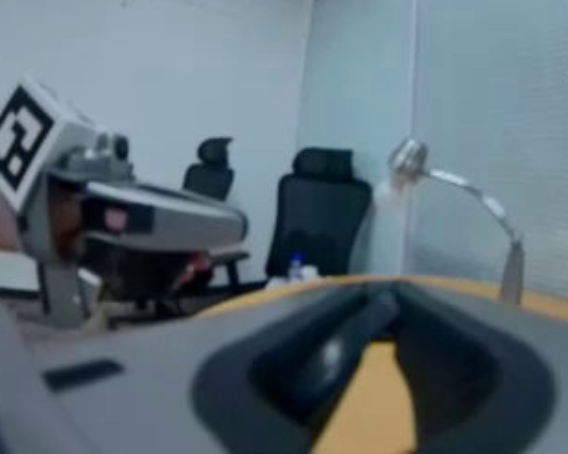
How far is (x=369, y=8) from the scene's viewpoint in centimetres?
113.2

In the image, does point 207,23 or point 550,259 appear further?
point 207,23

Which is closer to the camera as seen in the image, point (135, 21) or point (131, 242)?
point (131, 242)

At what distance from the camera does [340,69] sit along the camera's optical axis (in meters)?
1.426

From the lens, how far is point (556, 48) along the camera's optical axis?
1.324 ft

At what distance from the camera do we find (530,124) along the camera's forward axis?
53.5cm

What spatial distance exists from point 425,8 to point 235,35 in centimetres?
146.4

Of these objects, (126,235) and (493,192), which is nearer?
(126,235)

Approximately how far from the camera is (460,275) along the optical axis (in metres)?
0.843

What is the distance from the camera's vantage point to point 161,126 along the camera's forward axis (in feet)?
5.895

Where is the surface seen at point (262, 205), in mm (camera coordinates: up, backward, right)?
(149, -2074, -155)

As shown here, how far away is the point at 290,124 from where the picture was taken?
200.2 cm

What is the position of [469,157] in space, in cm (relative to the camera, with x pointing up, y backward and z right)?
(20.5, -74.8, 59.7)

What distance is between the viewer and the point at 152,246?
0.182 meters

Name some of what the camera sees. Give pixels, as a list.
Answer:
- dark plug (331, 366)

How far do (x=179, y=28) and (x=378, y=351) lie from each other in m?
2.189

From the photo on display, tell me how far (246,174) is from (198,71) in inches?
31.37

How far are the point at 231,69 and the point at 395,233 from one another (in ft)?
5.260
